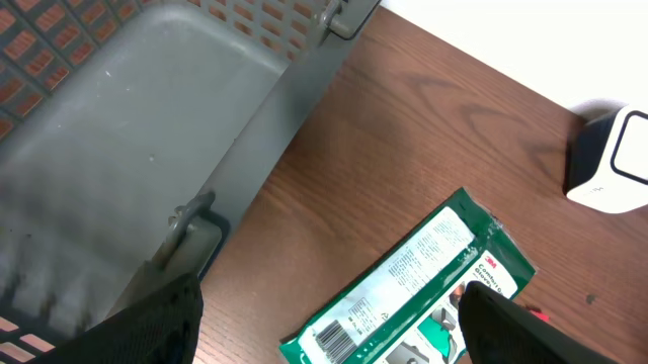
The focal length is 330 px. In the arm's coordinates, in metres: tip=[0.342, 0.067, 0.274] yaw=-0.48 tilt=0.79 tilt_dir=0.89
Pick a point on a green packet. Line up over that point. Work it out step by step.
Green packet: pixel (388, 323)
Going straight down, the gripper lands at: (273, 291)
Gap right in the image ≈ 0.124 m
Gap up in the image ≈ -0.032 m
Image right, in the arm's axes = (cos(yaw), sin(yaw)) = (cos(-0.48), sin(-0.48)) = (0.887, -0.462)
Image up, in the arm's axes = (-sin(yaw), cos(yaw)) = (0.462, 0.887)
Move = gap right × image right + gap up × image up = 0.124 × (0.887, -0.462) + (-0.032) × (0.462, 0.887) = (0.095, -0.086) m
Goal = tip + move = (0.342, 0.067) + (0.095, -0.086) = (0.437, -0.019) m
Distance to move = √(0.095² + (-0.086)²) = 0.128 m
Already lined up (within 0.02 m)? 0.128 ≥ 0.02, so no
